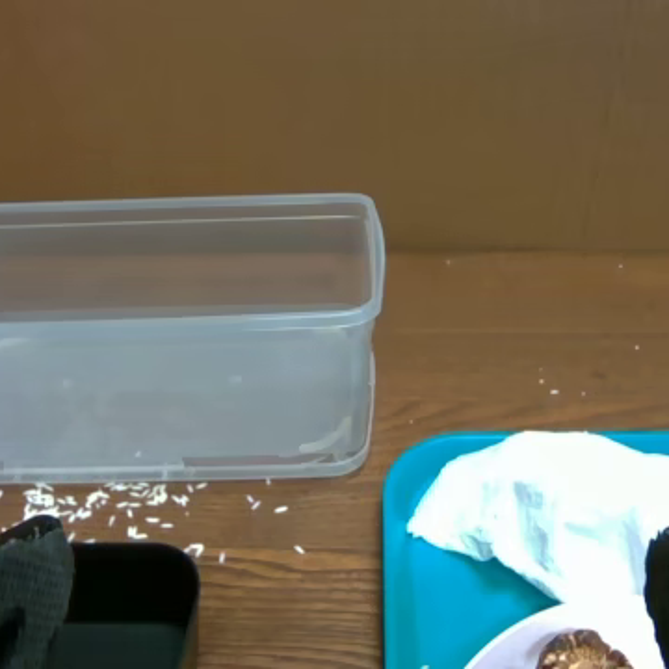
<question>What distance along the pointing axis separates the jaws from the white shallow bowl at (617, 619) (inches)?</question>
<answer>3.7 inches</answer>
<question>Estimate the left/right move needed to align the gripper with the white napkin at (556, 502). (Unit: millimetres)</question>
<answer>85 millimetres to the right</answer>
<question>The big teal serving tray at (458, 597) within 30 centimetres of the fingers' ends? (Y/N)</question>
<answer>Y</answer>
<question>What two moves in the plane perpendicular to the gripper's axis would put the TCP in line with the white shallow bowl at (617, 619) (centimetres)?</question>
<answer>10.2 centimetres to the right; 13.5 centimetres down</answer>
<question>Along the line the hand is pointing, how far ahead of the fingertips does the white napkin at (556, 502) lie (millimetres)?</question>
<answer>134 millimetres</answer>
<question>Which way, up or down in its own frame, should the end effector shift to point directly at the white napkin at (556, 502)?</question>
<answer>down</answer>
